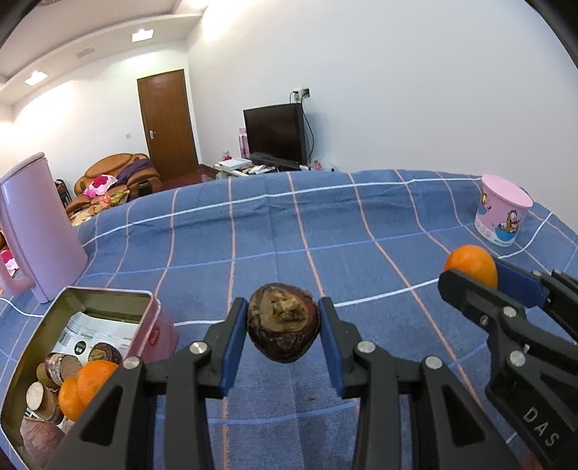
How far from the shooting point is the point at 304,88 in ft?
4.571

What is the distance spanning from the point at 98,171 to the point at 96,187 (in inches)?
20.10

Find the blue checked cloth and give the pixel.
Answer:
(326,233)

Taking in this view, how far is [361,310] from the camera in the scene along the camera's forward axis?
189 millimetres

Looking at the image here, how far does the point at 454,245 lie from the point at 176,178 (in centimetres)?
431.1

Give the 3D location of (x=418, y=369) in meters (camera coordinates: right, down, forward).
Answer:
(0.048, 0.048, 0.063)

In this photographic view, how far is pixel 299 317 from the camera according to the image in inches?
3.95

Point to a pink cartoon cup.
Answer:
(501, 210)

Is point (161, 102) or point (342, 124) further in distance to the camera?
point (161, 102)

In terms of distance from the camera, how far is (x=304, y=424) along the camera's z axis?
10.8 cm

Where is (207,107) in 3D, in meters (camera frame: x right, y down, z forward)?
(-1.213, -1.943, 2.926)

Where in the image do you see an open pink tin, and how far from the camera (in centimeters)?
(153, 327), 13.9 centimeters

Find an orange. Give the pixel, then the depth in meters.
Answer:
[471,265], 0.092 meters

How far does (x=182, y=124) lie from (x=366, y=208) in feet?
13.934

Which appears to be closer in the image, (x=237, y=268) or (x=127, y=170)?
(x=237, y=268)

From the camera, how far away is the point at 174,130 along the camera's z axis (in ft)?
11.267

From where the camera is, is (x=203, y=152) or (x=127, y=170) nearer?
(x=127, y=170)

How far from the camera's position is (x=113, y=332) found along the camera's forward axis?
0.166m

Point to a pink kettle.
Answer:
(33, 229)

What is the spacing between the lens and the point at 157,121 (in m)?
3.171

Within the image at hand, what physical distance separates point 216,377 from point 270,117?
179.8 cm

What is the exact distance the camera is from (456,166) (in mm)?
815
